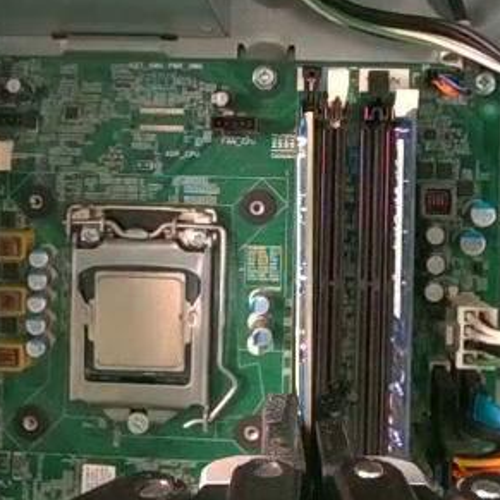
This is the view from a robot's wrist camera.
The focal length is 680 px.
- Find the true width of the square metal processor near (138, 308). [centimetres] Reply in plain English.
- I'd put it at 3.0 cm.
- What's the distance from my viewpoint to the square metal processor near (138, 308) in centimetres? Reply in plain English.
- Around 22.3 cm.
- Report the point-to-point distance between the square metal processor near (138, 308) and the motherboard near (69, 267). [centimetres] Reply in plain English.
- Around 2.8 cm, point to point.
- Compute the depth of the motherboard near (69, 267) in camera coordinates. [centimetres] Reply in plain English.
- About 22.8 cm from the camera.
